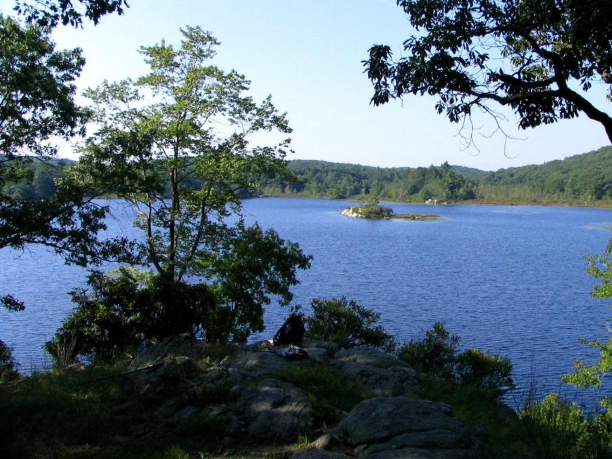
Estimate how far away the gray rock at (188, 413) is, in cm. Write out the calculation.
Endpoints: (174, 420), (197, 407)
Physical size: about 29.4 cm
Apparent size = sqrt((197 - 174)^2 + (420 - 407)^2) = 26 px
Focal length: about 550 px
Distance = focal length * physical size / apparent size = 550 * 29.4 / 26 = 621.9 cm
